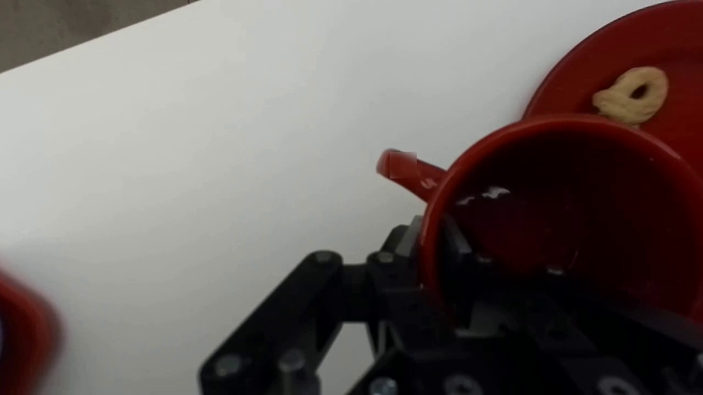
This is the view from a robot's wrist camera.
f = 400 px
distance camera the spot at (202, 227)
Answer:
378 millimetres
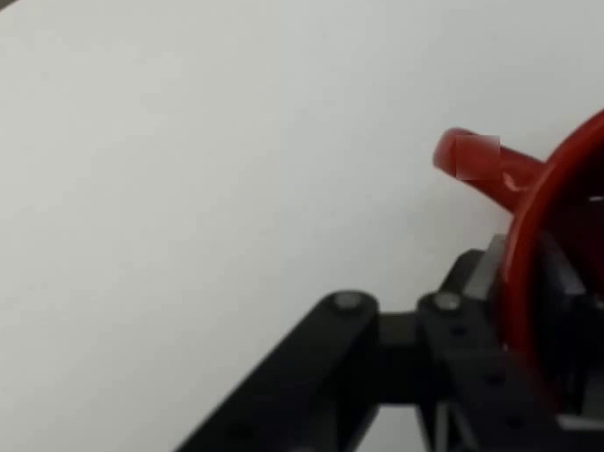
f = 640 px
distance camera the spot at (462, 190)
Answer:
224 millimetres
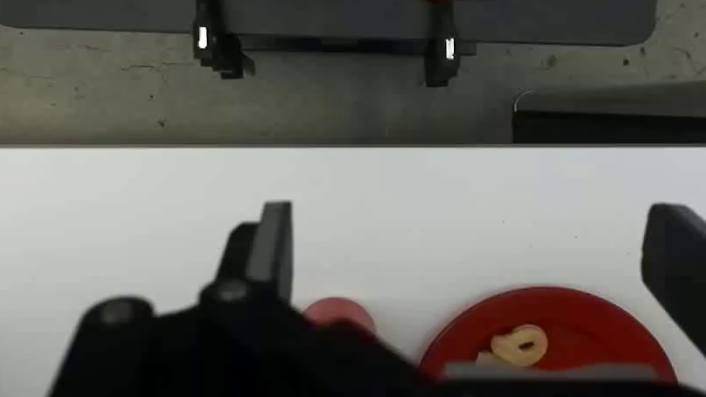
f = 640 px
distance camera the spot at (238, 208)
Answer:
624 millimetres
